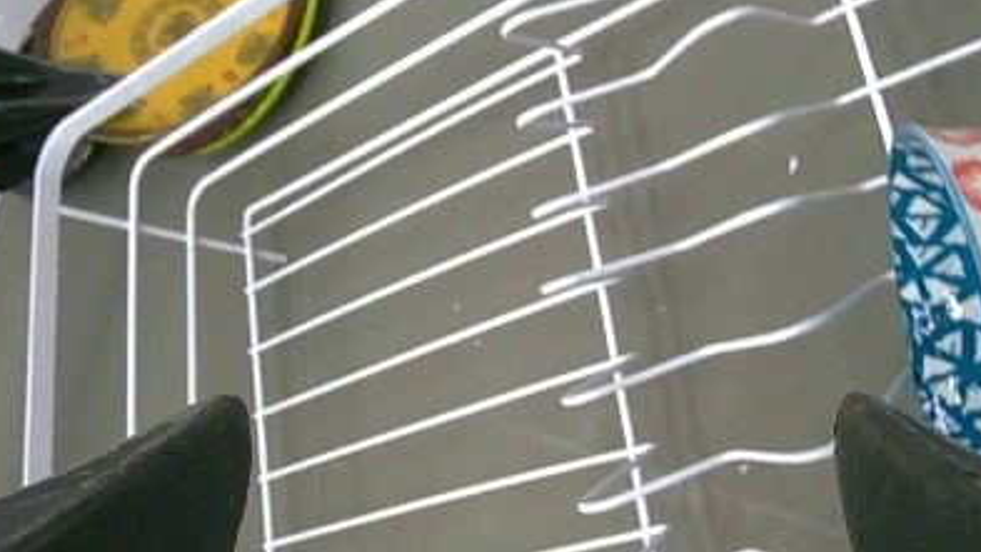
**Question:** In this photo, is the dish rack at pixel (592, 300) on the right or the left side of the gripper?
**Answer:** right

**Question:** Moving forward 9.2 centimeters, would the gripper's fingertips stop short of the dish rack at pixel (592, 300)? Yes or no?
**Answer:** Yes.

